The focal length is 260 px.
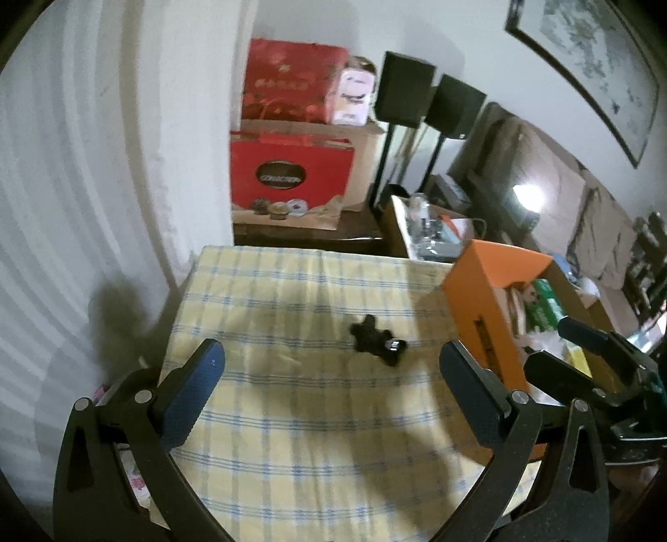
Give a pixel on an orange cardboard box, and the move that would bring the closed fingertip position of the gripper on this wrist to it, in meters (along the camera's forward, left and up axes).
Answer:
(486, 292), offset (0.139, -0.187, 0.007)

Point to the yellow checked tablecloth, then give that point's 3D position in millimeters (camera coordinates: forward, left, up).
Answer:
(292,417), at (219, 38, -144)

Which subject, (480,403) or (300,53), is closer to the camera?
(480,403)

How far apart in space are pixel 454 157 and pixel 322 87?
0.804m

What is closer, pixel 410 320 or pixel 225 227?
pixel 410 320

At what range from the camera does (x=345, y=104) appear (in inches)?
22.50

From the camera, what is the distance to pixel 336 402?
0.777ft

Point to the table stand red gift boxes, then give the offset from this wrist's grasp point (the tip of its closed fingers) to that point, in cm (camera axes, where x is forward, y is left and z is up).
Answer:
[292,179], offset (44.2, 9.0, 24.3)

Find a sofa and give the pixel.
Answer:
(563, 196)

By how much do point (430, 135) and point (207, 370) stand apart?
1.153 metres

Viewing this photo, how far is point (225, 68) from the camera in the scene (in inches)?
11.33

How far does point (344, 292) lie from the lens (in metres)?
0.336

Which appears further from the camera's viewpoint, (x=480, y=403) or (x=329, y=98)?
(x=329, y=98)

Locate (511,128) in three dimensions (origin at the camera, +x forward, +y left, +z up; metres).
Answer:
(0.736, -0.730, 0.571)

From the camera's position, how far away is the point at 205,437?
0.611 ft

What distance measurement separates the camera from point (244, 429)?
0.201 m

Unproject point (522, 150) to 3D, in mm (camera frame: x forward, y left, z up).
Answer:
(723, -748, 464)

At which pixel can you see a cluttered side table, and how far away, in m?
(434, 225), 0.715 m

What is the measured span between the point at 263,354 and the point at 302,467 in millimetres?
127

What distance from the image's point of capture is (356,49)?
27.05 inches

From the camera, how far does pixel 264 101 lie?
487mm

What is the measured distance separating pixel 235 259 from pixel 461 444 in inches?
14.68
